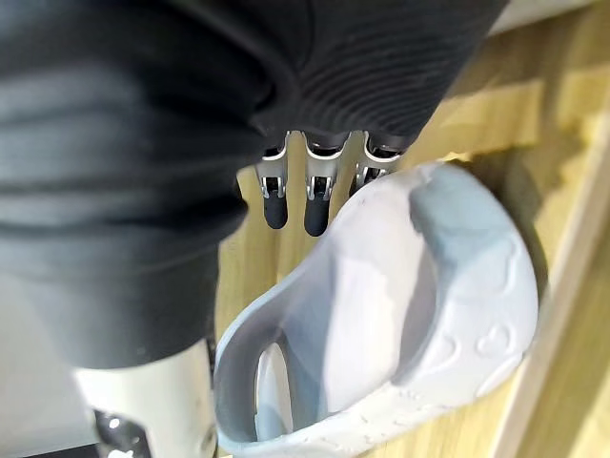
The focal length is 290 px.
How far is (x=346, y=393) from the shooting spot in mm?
152

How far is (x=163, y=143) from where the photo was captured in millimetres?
41

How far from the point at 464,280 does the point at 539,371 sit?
4.3 cm

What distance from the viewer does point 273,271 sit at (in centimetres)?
27.1

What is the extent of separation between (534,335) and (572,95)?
65 millimetres

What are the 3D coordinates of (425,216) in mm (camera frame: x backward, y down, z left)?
(-90, -8, -40)

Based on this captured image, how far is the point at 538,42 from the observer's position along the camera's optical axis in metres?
0.07

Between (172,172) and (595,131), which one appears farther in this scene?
(595,131)

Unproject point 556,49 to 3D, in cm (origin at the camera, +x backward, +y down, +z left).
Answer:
(-6.9, -4.7, -6.4)

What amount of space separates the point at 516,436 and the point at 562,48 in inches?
4.53

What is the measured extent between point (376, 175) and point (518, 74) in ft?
0.19

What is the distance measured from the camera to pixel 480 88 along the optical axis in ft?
0.29

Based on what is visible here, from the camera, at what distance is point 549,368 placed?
3.31 inches

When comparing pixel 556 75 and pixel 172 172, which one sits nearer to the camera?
pixel 172 172

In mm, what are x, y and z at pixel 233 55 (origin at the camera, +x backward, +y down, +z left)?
(-42, -27, 9)

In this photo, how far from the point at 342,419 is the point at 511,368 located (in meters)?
0.06

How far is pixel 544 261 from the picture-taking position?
81mm

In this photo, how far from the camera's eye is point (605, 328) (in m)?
0.07

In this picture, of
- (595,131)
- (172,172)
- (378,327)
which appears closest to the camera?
(172,172)

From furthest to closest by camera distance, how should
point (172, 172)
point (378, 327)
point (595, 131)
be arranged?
1. point (378, 327)
2. point (595, 131)
3. point (172, 172)

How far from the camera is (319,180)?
0.14 meters

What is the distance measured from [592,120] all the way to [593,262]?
0.04 metres

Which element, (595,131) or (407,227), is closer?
(595,131)
